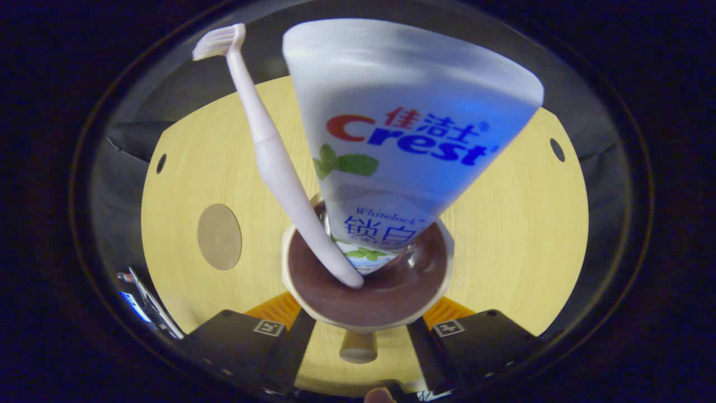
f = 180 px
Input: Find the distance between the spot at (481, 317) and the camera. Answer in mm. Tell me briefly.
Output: From the lens, the spot at (481, 317) is about 57 mm away.
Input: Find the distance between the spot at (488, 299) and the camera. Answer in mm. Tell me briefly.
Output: From the lens, the spot at (488, 299) is about 153 mm away.
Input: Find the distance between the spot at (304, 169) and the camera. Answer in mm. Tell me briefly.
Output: From the lens, the spot at (304, 169) is about 186 mm away.
